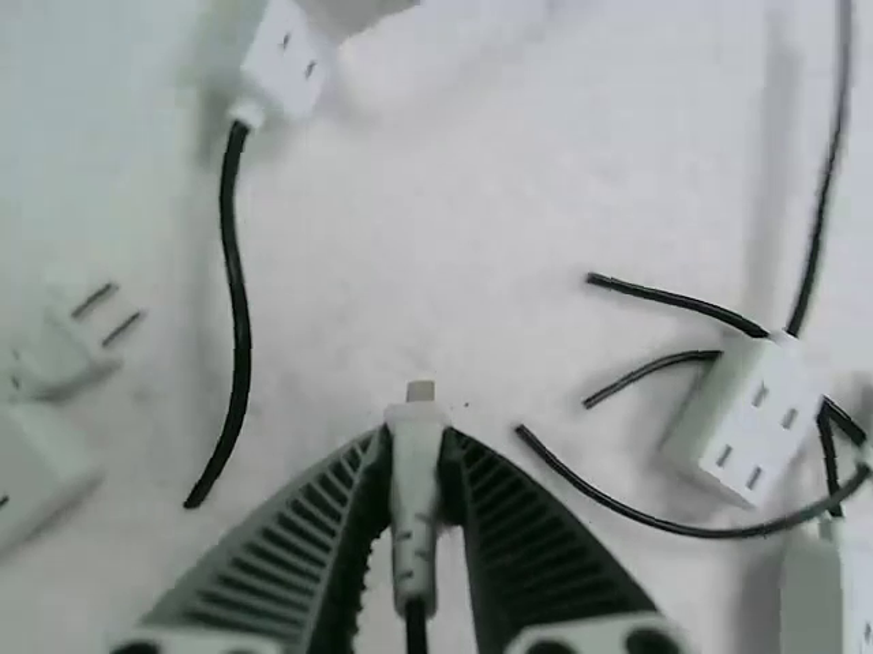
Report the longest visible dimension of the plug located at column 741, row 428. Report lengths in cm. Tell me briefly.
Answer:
around 5.6 cm
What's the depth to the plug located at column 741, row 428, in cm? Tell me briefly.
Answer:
Roughly 19.3 cm.
